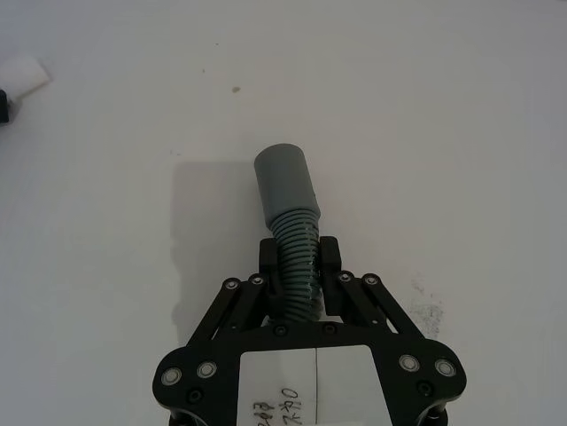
* **line length the collar seen at (283, 182) to pixel (500, 348) (m):** 0.136
* **nearest pick (the collar seen at (283, 182), pixel (60, 39)):** collar seen at (283, 182)
* **closest between pixel (220, 79) and pixel (500, 348):** pixel (500, 348)
